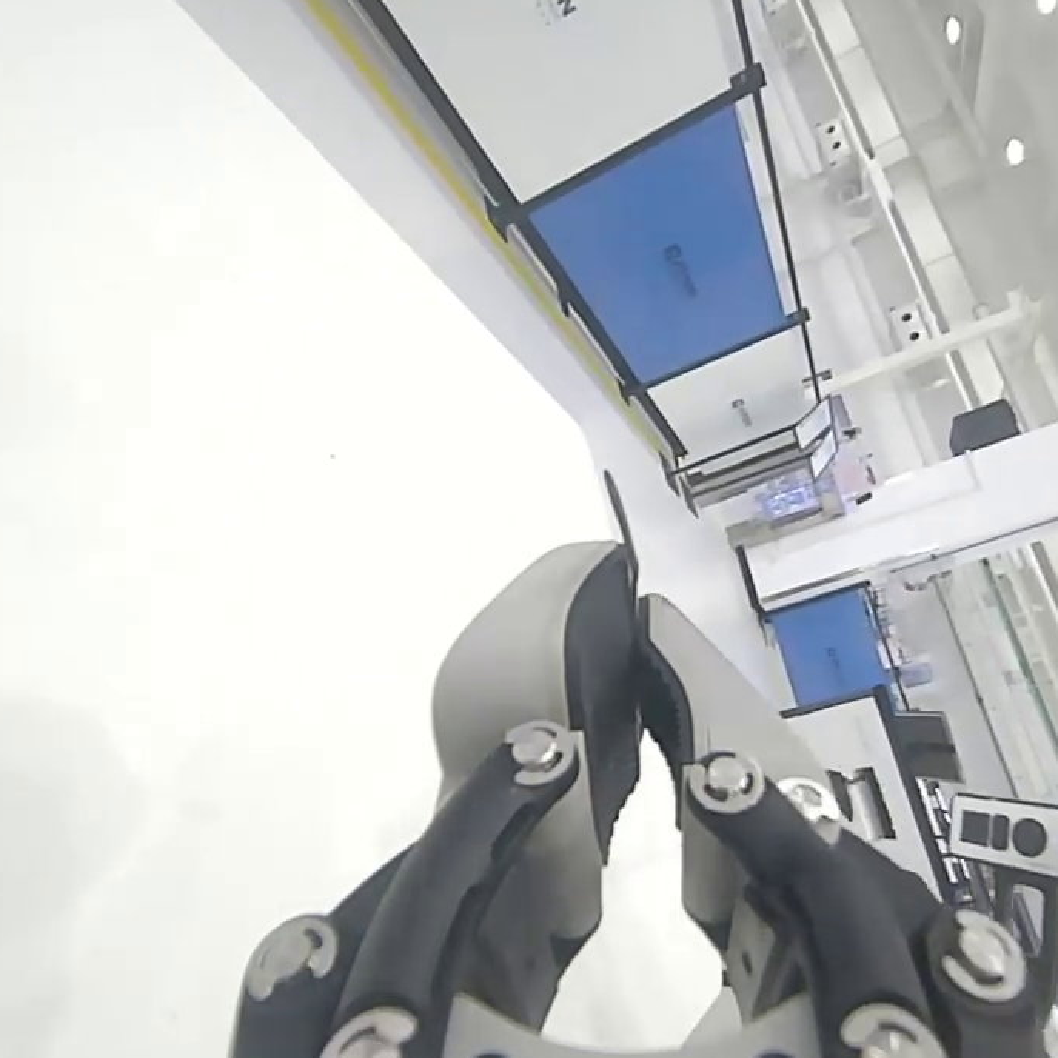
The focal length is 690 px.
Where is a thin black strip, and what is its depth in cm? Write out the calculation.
Location: (749, 79)
Edges: (512, 221), (763, 73)
Size in pixels = sqrt((763 - 512)**2 + (221 - 73)**2) = 291 px
Actual size ~ 92.5 cm
Depth = focal length * actual size / size in pixels = 690 * 92.5 / 291 = 219.3 cm
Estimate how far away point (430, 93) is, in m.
2.045
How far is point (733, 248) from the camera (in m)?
2.656
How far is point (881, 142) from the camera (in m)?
5.081
